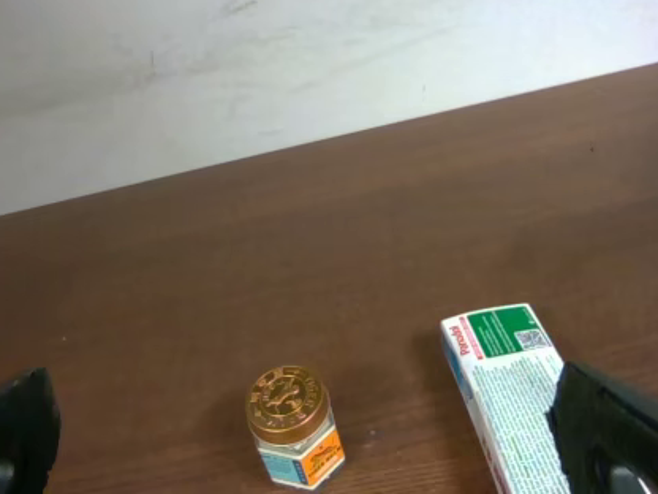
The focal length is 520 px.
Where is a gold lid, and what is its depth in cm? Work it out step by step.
Pixel: (288, 398)
Edge pixels: (247, 405), (328, 405)
Size in the image = 328 - 247 = 81 px
Physical size: about 3.9 cm
Depth = focal length * physical size / size in the image = 520 * 3.9 / 81 = 25.0 cm
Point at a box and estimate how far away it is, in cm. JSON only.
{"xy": [503, 358], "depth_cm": 26.3}
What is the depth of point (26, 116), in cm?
60.5
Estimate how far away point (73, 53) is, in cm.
57.2
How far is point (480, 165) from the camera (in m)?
0.50
